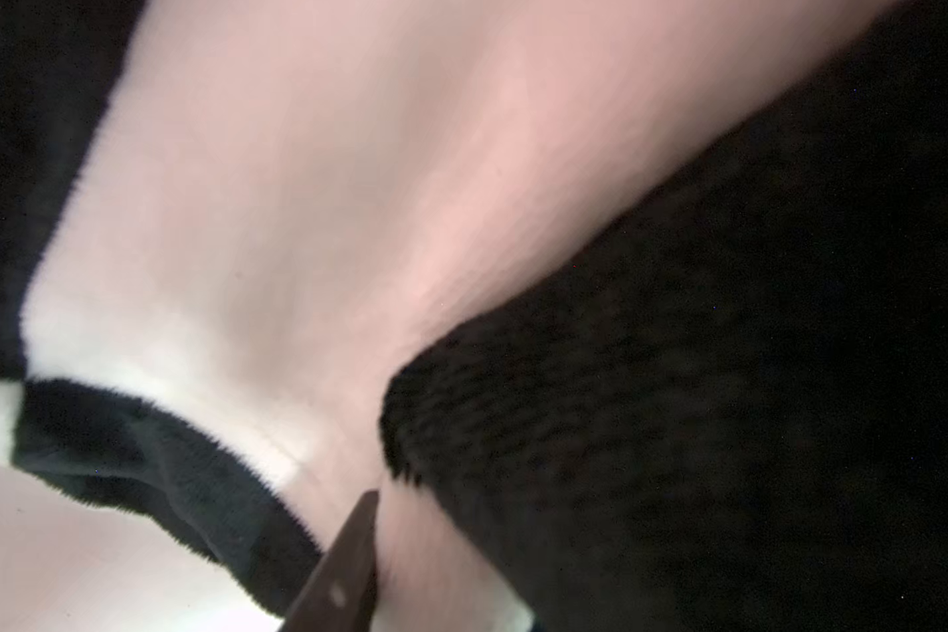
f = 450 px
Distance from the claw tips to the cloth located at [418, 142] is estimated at 74 millimetres.
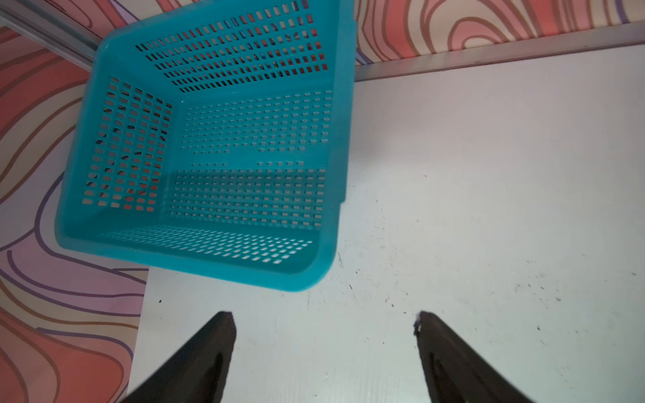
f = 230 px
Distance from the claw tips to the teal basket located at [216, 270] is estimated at 122 millimetres.
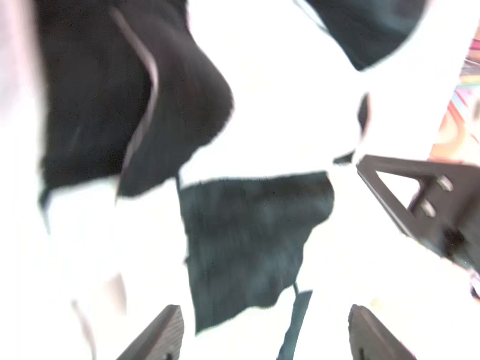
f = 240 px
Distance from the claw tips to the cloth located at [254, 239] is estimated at 111 millimetres.
